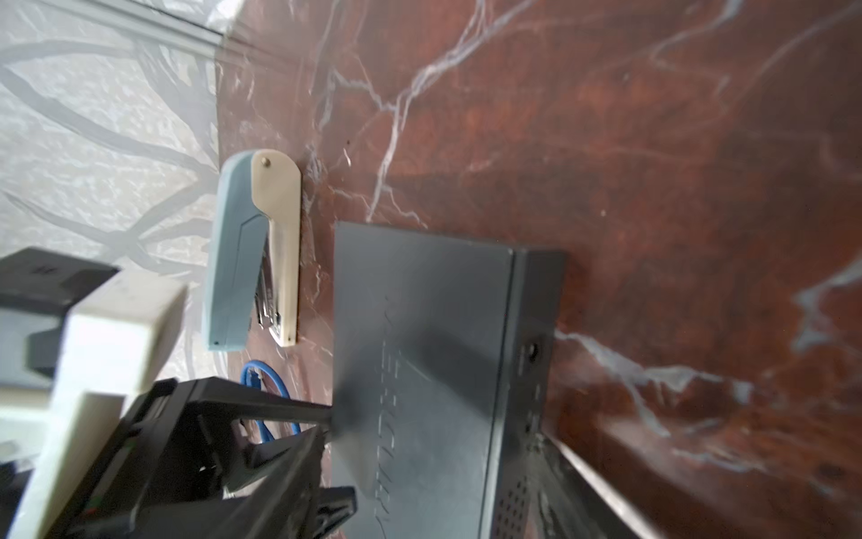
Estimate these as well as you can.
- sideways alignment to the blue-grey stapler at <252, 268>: left 12 cm
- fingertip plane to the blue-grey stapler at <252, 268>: 15 cm
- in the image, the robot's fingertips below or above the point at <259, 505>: above
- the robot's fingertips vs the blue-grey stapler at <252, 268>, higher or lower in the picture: lower
